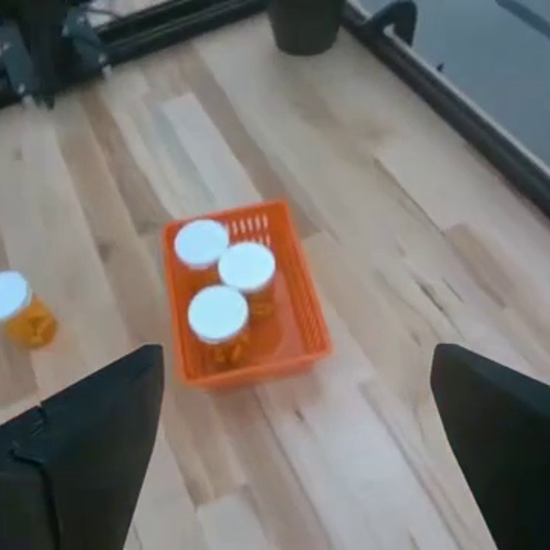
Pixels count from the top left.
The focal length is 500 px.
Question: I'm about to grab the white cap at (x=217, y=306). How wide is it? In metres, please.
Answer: 0.045m.

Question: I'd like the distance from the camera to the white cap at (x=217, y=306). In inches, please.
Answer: 14.7in.

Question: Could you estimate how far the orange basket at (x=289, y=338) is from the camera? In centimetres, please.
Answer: 42.7cm.

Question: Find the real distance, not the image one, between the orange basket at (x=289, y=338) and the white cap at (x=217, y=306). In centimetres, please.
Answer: 8.4cm.

